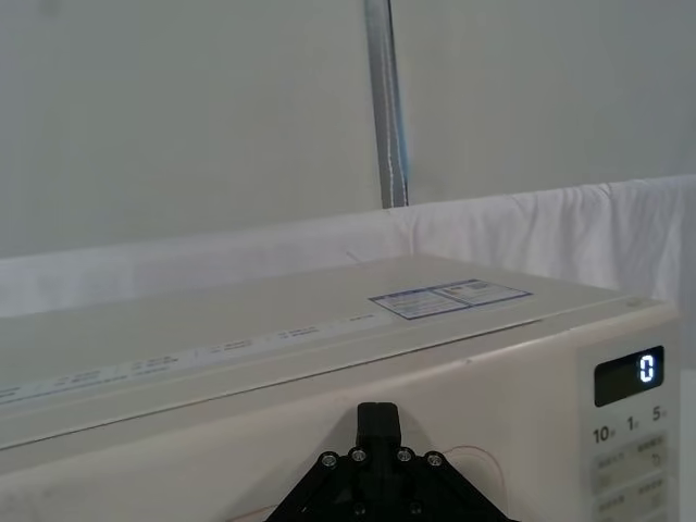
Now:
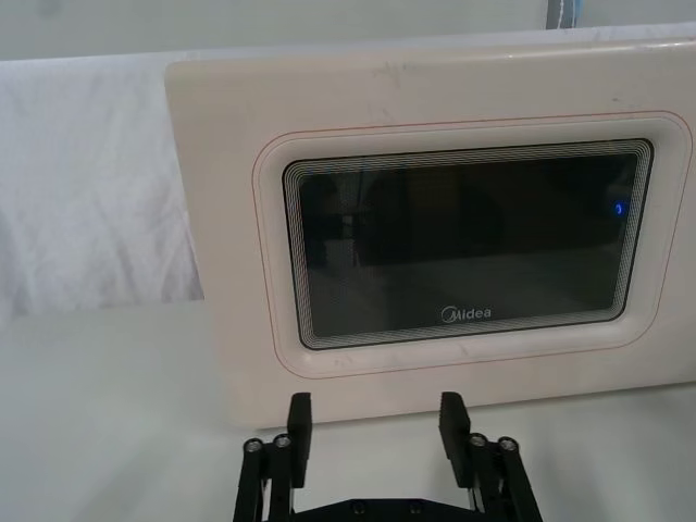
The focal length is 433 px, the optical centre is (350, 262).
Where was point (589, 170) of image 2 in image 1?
out of view
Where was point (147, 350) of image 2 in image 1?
out of view
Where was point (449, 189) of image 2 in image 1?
out of view
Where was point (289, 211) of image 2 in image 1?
out of view
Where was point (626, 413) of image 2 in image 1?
out of view
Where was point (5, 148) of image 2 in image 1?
out of view
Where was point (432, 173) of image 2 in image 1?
out of view
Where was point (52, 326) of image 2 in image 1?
out of view
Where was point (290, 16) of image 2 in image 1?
[104, 191]
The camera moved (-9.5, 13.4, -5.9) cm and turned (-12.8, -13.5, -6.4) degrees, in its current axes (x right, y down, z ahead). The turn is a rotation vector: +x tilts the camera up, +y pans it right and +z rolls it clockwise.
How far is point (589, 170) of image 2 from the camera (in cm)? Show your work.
In image 1: out of view, so can't triangulate
Depth by eye ≈ 26.1 cm
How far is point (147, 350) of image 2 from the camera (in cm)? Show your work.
In image 1: out of view, so can't triangulate
Depth by eye ≈ 43.9 cm
